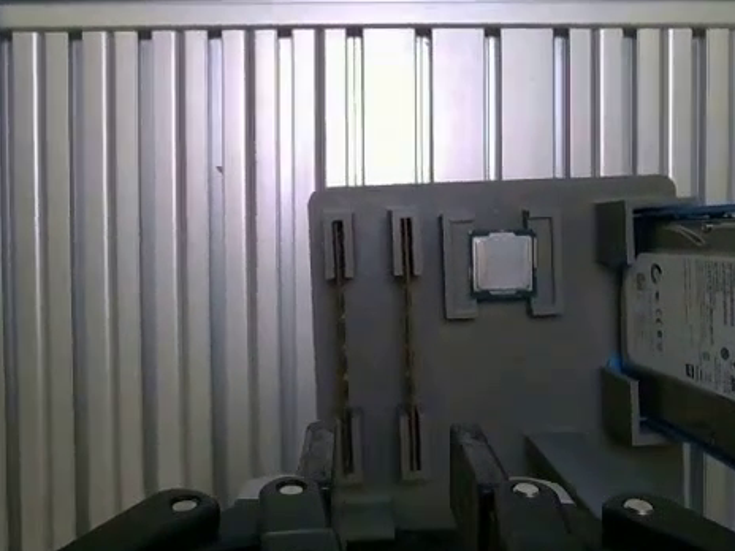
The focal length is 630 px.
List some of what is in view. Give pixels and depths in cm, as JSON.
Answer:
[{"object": "ram", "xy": [409, 338], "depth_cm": 34.7}]

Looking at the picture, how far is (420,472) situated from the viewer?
1.110 ft

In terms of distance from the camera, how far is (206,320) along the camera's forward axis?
13.95 inches

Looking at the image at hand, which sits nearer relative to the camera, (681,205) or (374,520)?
(681,205)

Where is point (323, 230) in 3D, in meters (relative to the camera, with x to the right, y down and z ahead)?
(-0.023, -0.024, 0.335)

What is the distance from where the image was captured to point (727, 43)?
353 millimetres

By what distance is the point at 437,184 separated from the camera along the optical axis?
0.348 m

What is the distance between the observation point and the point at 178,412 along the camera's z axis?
1.172ft

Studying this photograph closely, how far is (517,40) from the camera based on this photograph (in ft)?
1.149

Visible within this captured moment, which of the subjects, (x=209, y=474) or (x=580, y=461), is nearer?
(x=580, y=461)

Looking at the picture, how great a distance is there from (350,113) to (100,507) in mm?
268

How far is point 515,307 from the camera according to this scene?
0.352 metres

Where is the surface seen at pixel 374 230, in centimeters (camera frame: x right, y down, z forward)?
(0.4, -2.5, 34.5)

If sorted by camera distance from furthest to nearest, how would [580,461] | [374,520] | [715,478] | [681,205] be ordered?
[715,478], [374,520], [580,461], [681,205]

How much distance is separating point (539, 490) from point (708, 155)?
1.023 ft

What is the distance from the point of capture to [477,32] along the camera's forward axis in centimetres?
34.9

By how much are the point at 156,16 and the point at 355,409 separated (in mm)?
248

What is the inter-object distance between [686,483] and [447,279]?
18.6 cm
